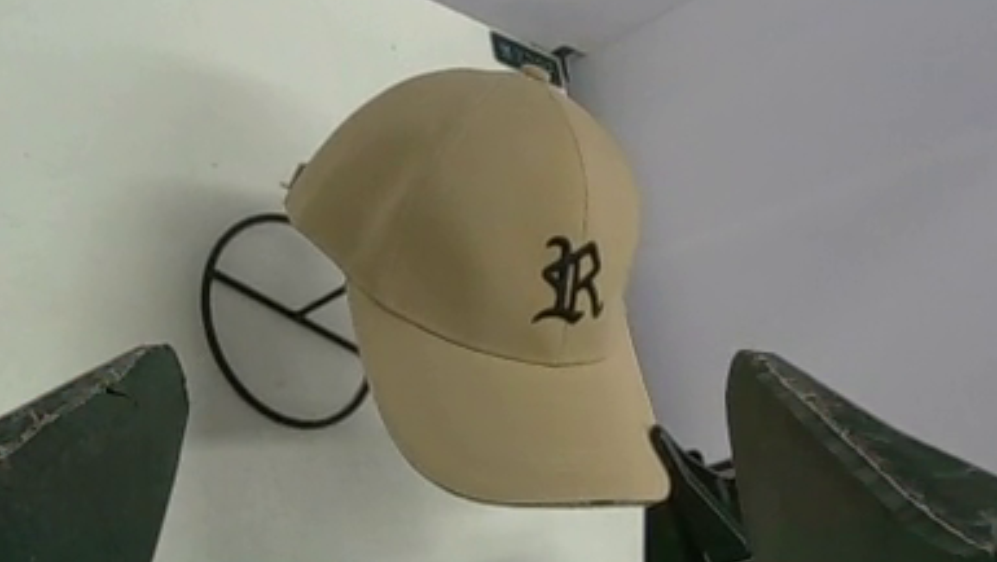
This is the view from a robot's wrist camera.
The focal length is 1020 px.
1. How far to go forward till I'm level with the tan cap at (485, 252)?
22.8 centimeters.
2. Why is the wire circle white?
The wire circle is actually black, not white.
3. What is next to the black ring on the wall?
A cap hangs next to the black ring, partly covering it.
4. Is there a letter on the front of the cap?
Yes, there is.
